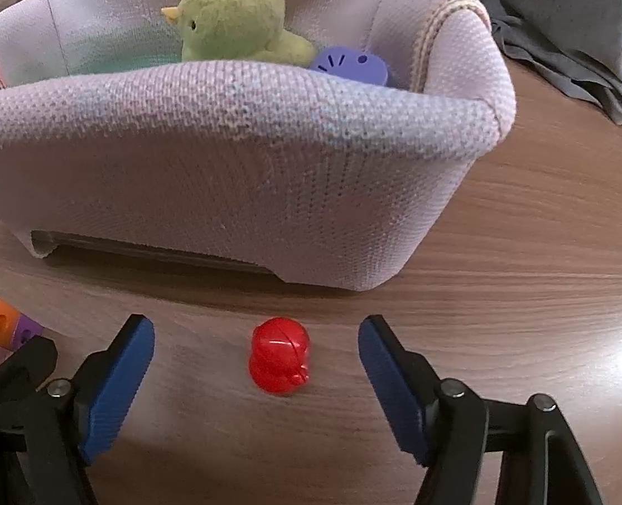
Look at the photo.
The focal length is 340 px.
- Compare the depth of the spot at x=438, y=199 and the spot at x=30, y=222; which is closer to the camera?
- the spot at x=438, y=199
- camera to the spot at x=61, y=226 distance pls
- about 11.6 centimetres
- Give me the range from the camera to the spot at x=322, y=242.
- about 10.9 centimetres
- How far from the camera would you say the spot at x=232, y=287 is?
- about 15.3 centimetres
- Is the spot at x=423, y=473 nearer than 30 centimetres to the camera or not? Write 1 for yes and 0 for no.
- 1
- What's the depth to the spot at x=549, y=168?
- about 21.6 centimetres
